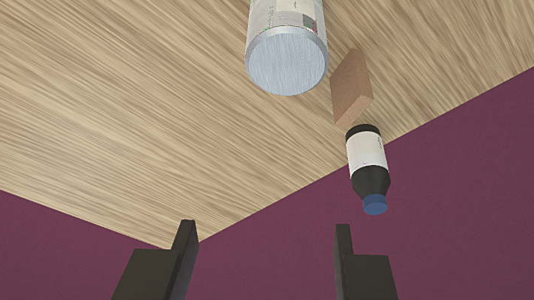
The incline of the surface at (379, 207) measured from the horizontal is 1 deg.
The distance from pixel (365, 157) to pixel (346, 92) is 11.7 centimetres.
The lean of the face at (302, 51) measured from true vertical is 90 deg.
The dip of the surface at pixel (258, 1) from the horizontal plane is 90 deg.
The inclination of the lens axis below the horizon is 40 deg.
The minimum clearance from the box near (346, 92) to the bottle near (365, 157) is 8.5 centimetres.
